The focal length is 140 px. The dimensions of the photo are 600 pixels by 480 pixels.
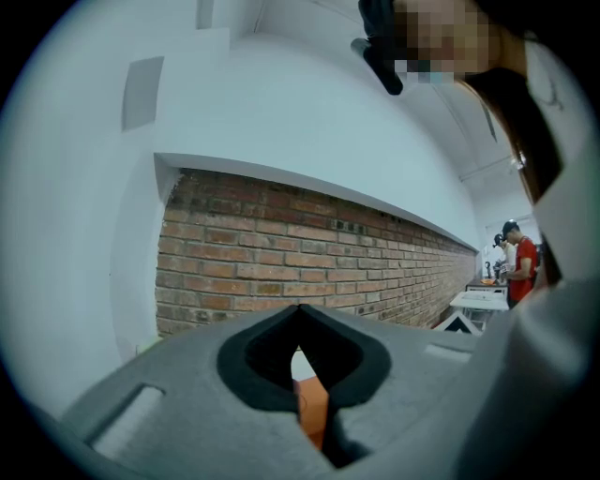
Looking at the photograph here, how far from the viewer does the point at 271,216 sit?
54.5cm

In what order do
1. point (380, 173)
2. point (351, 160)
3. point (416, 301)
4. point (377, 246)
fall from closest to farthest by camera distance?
point (351, 160), point (380, 173), point (377, 246), point (416, 301)

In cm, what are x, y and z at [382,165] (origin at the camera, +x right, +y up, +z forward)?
(43.4, 37.8, 63.2)

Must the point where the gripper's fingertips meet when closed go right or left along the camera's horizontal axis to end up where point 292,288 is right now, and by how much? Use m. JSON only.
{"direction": "left", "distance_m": 0.035}

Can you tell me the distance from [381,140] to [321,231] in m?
0.68

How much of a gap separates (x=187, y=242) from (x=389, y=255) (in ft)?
3.26

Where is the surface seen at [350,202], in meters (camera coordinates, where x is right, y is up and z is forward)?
(0.259, 0.185, 0.697)

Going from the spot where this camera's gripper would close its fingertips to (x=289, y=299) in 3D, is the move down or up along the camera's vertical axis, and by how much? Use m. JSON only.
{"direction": "down", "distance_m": 0.187}

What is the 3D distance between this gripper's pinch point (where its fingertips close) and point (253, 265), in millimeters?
428

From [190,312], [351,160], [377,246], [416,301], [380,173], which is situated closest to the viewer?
[190,312]

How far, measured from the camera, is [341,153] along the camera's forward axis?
530 millimetres

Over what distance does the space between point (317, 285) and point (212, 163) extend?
59.7 cm

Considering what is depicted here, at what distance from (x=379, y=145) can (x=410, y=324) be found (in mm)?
1222

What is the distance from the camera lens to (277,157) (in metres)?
0.42

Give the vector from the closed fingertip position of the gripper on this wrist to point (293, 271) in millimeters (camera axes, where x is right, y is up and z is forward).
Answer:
(-32, -79, 437)

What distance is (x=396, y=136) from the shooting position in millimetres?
784

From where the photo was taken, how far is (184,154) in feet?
1.06

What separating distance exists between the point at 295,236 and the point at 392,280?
65.3cm

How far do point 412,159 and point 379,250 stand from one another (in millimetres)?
780

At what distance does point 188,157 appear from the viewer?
343 mm

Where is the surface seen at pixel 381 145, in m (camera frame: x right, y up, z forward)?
(0.466, 0.529, 0.664)

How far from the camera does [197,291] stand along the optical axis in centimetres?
41.3

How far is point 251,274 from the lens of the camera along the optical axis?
0.49 m

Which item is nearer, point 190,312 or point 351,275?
point 190,312

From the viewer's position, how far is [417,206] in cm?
71.8

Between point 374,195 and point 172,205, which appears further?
point 374,195

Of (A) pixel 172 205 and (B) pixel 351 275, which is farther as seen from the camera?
(B) pixel 351 275
